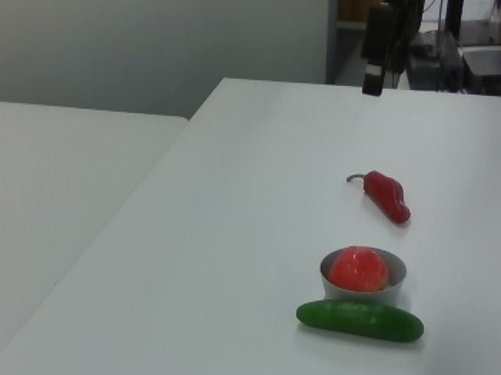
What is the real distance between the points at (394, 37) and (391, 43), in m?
0.007
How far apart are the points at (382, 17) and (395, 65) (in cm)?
13.9
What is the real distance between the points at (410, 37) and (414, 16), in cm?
4.3
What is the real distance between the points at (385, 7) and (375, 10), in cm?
1.1
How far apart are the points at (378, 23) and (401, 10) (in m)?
0.043
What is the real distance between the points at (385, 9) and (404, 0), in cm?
4.4
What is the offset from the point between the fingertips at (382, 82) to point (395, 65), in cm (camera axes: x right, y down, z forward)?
2.2, -2.8, 2.7
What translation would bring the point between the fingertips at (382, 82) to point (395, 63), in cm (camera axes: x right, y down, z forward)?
2.2, -2.9, 2.6
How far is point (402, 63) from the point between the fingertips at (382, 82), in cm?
4.6
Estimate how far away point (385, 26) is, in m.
0.926
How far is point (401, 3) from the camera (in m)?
0.942
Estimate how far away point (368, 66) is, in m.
0.971
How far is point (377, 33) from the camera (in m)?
0.933
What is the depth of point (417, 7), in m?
0.977
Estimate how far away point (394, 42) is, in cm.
95.7
